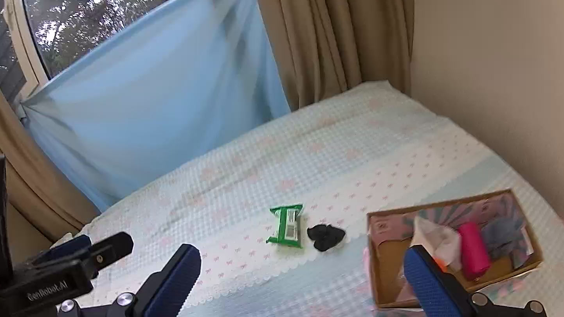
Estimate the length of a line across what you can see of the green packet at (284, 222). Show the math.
Real span ≈ 9.0 cm
Edges: (283, 245), (285, 205)
Apparent span = √((285 − 283)² + (245 − 205)²) = 40 px
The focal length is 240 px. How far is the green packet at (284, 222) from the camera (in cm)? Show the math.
Depth = focal length × real span ÷ apparent span = 240 × 9.0 ÷ 40 = 54.0 cm
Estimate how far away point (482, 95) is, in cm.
60.2
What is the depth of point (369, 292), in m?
0.398
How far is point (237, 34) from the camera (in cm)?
80.4
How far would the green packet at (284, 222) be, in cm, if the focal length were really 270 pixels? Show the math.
Depth = focal length × real span ÷ apparent span = 270 × 9.0 ÷ 40 = 60.8 cm
